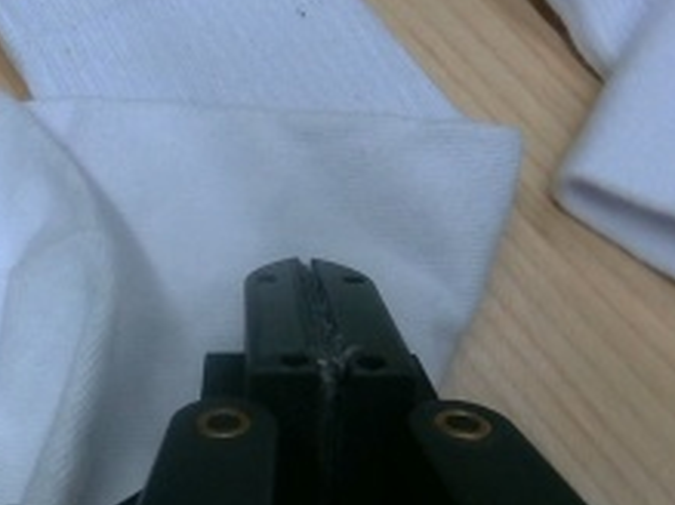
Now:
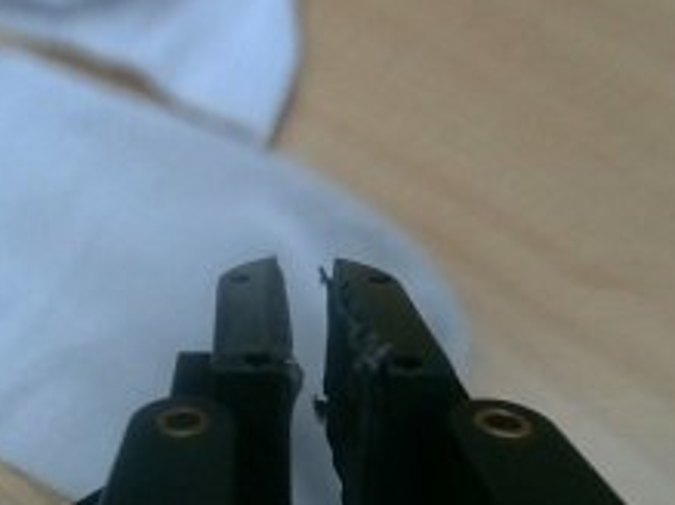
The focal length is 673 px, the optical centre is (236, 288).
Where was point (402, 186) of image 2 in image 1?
out of view
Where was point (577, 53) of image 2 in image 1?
out of view
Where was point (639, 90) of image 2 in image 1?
out of view
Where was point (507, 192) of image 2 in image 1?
out of view
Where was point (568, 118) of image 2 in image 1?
out of view
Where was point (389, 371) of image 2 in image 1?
on the gripper
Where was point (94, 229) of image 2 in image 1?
out of view
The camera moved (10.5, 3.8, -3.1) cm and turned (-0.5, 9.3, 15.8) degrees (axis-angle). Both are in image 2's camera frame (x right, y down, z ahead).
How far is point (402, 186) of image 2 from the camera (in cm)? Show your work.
Match in image 1: out of view, so can't triangulate
Estimated depth: about 15.8 cm
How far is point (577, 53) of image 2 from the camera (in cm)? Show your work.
Match in image 1: out of view, so can't triangulate
Estimated depth: about 18.0 cm
